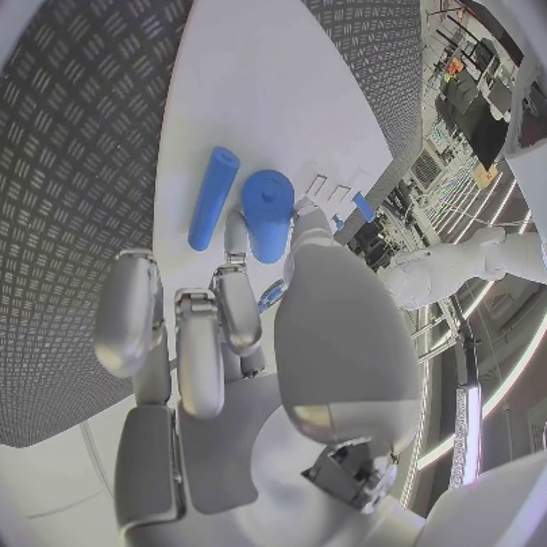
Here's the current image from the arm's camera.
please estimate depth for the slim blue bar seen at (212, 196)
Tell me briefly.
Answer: About 81 mm.
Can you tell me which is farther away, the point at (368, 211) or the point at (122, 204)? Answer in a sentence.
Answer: The point at (368, 211) is the farther one.
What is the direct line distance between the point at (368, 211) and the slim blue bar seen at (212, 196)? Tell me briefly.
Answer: About 252 mm.
